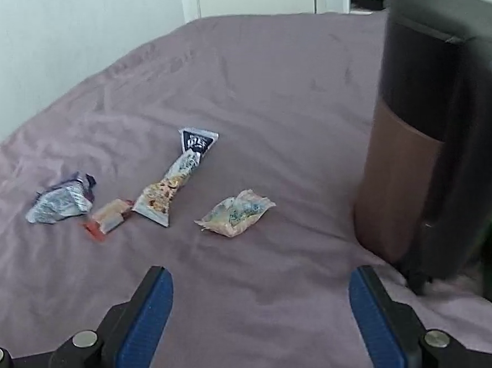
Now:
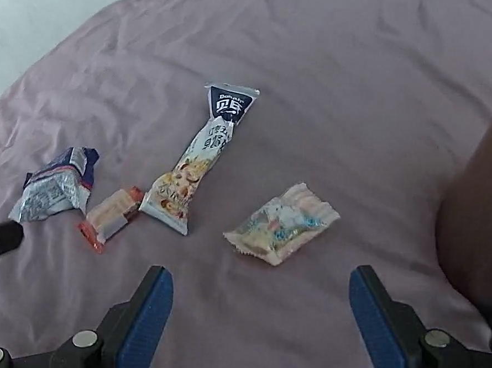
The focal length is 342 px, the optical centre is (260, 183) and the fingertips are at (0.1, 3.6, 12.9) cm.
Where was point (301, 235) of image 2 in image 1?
[249, 217]
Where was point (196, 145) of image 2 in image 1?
[173, 170]
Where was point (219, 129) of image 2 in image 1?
[189, 157]
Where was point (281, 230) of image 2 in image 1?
[234, 213]
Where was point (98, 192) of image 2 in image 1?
[99, 202]
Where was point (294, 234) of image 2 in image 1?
[244, 216]
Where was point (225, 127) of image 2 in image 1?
[194, 155]
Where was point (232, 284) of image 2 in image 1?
[201, 252]
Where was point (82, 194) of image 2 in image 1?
[87, 203]
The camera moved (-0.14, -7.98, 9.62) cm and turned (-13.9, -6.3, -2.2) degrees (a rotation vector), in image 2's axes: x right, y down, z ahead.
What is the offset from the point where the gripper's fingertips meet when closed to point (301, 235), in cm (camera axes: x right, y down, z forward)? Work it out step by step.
Match in image 1: (249, 217)
Lens distortion: small
With the camera's turn undone = (249, 217) rotated by (13.9, 6.3, 2.2) degrees = (287, 134)
Parallax in y = 134 − 235 = -101 px
Pixels from centre = 134 − 183 = -49 px
Depth = (focal length × move down − pixels from centre × move ahead) / parallax = (342 × (-7.98) − (-49) × 9.62) / (-101) = (-2729.16 − (-471.38)) / (-101) = -2257.78 / (-101) = 22.4 cm
Right of the camera = (x − centre x) × depth / focal length = (301 − 260) × 22.4 / 342 = 2.7 cm
Down from the camera = (y − centre y) × depth / focal length = (235 − 183) × 22.4 / 342 = 3.4 cm
Offset = (right, down, depth) − fingertips = (2.7, 3.4, 22.4) − (0.1, 3.6, 12.9) = (2.6, -0.2, 9.5) cm
Between the fingers? no
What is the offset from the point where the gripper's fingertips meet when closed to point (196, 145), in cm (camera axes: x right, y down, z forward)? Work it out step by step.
Match in image 1: (173, 170)
Lens distortion: small
With the camera's turn undone = (173, 170) rotated by (13.9, 6.3, 2.2) degrees = (212, 83)
Parallax in y = 83 − 145 = -62 px
Pixels from centre = 83 − 183 = -100 px
Depth = (focal length × move down − pixels from centre × move ahead) / parallax = (342 × (-7.98) − (-100) × 9.62) / (-62) = (-2729.16 − (-962)) / (-62) = -1767.16 / (-62) = 28.5 cm
Right of the camera ≈ -5.5 cm
Down from the camera ≈ -3.2 cm
Offset = (right, down, depth) − fingertips = (-5.5, -3.2, 28.5) − (0.1, 3.6, 12.9) = (-5.6, -6.8, 15.6) cm
Between the fingers? no
